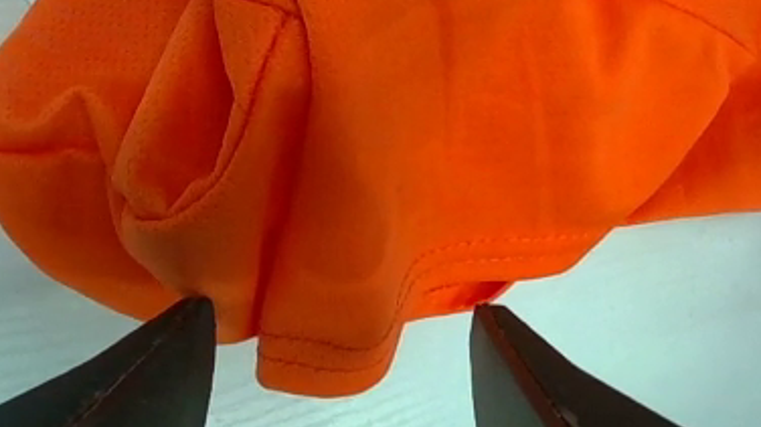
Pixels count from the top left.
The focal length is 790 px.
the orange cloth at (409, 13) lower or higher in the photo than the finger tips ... Higher
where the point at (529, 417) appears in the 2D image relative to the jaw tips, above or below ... Below
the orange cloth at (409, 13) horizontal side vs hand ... Right
